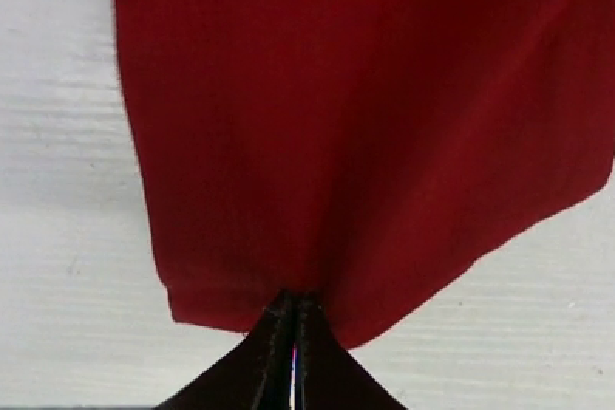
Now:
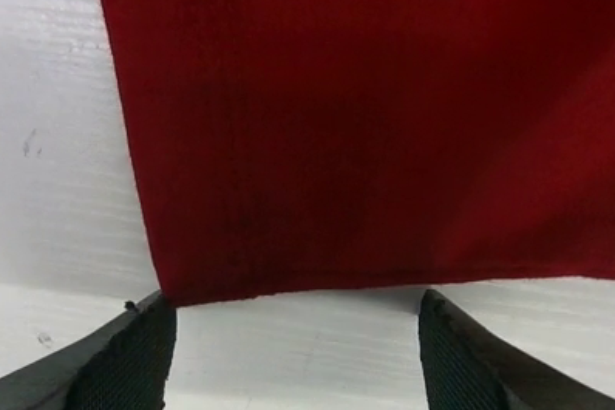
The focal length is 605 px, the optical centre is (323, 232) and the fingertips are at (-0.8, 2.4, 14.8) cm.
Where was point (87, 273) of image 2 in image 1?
[110, 353]
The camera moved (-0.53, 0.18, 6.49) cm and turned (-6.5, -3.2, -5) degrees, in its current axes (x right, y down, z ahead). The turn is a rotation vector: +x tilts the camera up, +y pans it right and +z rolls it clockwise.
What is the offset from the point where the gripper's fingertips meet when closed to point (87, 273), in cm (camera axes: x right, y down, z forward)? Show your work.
Match in image 1: (110, 353)
Lens distortion: small
With the camera's turn undone = (110, 353) rotated by (6.5, 3.2, 5) degrees = (144, 265)
Disparity in x = 144 - 87 = 57 px
Pixels from centre = 144 - 323 = -179 px
Depth = (focal length · move right - pixels from centre · move ahead) / disparity = (605 · (-0.53) - (-179) · 6.49) / 57 = (-320.65 - (-1161.71)) / 57 = 841.06 / 57 = 14.8 cm
Right of the camera = (x - centre x) · depth / focal length = (87 - 323) · 14.8 / 605 = -5.8 cm
Down from the camera = (y - centre y) · depth / focal length = (273 - 232) · 14.8 / 605 = 1.0 cm
From the fingertips = (right, down, depth) - fingertips = (-5.8, 1.0, 14.8) - (-0.8, 2.4, 14.8) = (-5.0, -1.4, 0.0) cm
Would the fingertips close on that exact spot? maybe
